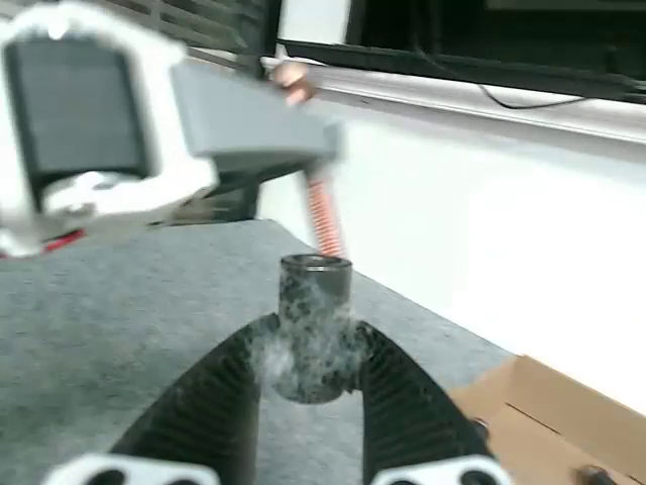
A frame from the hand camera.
Depth reading at pixel 226,67?
[A] 0.46m
[B] 1.05m
[C] 0.70m
[D] 0.31m
Answer: [C]
what depth is pixel 596,299 at
[A] 0.44m
[B] 0.21m
[C] 1.90m
[D] 0.92m
Answer: [A]
pixel 138,117 or pixel 179,327 nearer to camera
[A] pixel 138,117
[B] pixel 179,327
Answer: [A]
